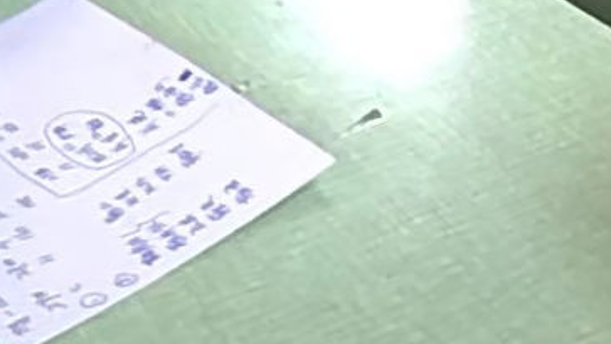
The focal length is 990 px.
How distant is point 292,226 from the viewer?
0.882 ft

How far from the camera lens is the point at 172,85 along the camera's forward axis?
31.7 centimetres

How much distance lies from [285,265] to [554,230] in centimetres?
7.2

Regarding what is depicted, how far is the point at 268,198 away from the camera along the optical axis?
276 millimetres

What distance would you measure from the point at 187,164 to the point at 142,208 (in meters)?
0.021

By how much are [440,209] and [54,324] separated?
0.343 feet

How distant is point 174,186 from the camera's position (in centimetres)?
28.3

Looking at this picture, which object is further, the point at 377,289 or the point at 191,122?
the point at 191,122

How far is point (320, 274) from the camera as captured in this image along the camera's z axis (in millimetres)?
253

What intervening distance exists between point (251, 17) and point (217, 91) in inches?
2.61

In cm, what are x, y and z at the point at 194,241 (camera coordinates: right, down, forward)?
(-2.9, 1.8, 26.5)

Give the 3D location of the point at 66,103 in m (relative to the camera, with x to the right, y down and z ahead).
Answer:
(-0.076, -0.022, 0.318)

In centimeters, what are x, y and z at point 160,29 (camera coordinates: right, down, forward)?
(-5.3, -5.2, 36.0)

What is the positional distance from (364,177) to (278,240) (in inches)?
1.38

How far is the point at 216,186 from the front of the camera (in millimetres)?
281

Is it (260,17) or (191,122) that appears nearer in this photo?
(191,122)

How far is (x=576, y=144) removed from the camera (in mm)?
289

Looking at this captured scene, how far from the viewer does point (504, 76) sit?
321 millimetres

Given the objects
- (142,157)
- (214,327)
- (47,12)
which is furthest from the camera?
(47,12)

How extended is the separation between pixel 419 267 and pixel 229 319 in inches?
1.97

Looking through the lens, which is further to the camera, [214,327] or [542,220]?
[542,220]

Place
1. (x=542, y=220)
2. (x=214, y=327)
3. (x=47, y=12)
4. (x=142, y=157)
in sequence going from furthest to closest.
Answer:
(x=47, y=12), (x=142, y=157), (x=542, y=220), (x=214, y=327)

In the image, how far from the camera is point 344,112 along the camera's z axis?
31.3cm
